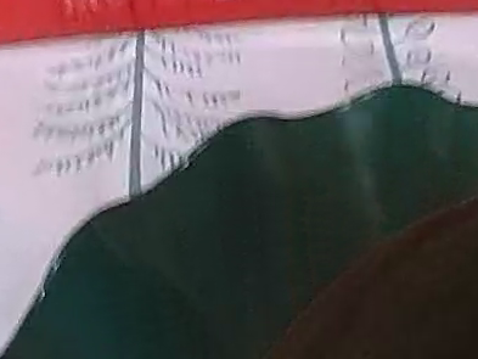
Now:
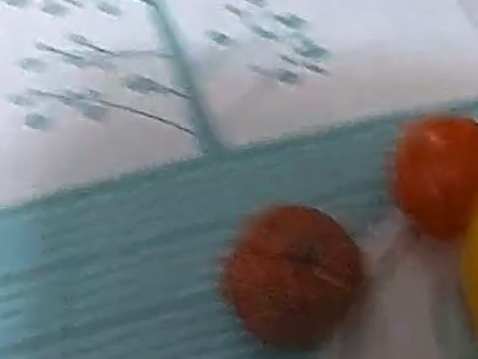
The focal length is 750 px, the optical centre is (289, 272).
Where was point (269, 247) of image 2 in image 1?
out of view
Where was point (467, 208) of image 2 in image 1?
out of view
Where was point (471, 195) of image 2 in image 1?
out of view
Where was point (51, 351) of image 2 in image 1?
out of view
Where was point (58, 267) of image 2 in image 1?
out of view
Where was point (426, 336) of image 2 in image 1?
out of view
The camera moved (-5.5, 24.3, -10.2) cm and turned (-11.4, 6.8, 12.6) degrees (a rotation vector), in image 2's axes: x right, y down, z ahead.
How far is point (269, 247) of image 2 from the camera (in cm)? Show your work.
Match in image 1: out of view, so can't triangulate
Depth ≈ 15.4 cm
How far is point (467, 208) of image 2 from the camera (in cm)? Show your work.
Match in image 1: out of view, so can't triangulate
Depth ≈ 17.1 cm
